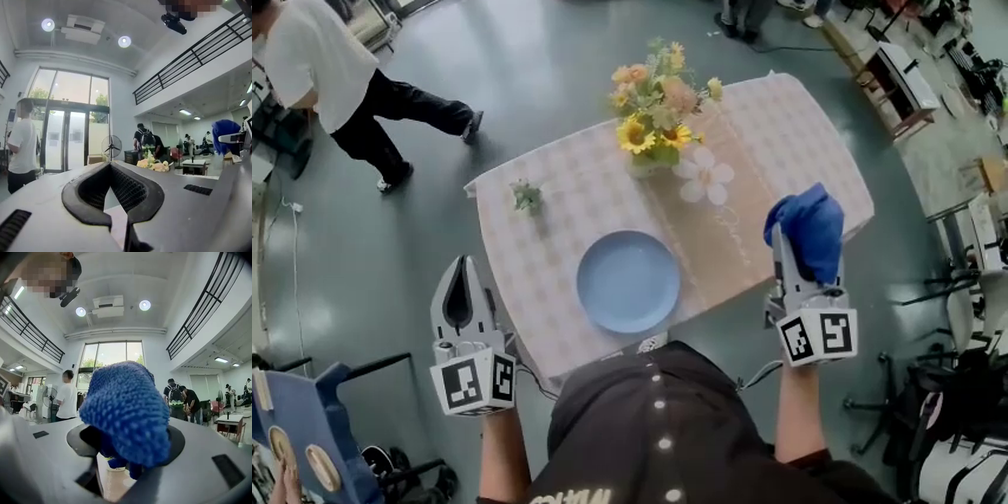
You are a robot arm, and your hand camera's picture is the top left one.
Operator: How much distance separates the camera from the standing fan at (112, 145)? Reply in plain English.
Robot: The depth is 2.85m.
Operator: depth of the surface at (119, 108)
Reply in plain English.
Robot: It's 3.63m away.
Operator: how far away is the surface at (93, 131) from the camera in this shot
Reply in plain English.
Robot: 3.14m or so.
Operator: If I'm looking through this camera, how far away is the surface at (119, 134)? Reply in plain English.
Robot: The depth is 3.38m.
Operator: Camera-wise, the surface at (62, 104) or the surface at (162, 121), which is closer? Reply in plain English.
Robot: The surface at (62, 104), I think.
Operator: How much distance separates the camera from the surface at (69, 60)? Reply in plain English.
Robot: It's about 2.56m away.
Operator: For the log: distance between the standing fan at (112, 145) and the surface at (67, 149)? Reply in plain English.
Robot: The distance is about 1.60m.
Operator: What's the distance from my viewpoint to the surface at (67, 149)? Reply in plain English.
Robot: Roughly 2.47m from the viewpoint.
